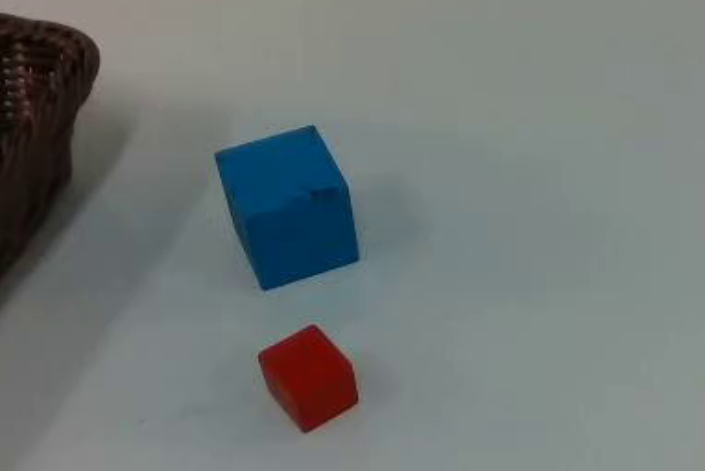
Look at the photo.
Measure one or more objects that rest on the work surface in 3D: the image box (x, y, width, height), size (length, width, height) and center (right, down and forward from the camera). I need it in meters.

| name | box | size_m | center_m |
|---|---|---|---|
| red cube | [258, 325, 100, 107] | [0.032, 0.030, 0.027] | [-0.018, 0.064, 0.477] |
| blue cube | [216, 126, 142, 164] | [0.052, 0.046, 0.052] | [-0.029, -0.008, 0.539] |

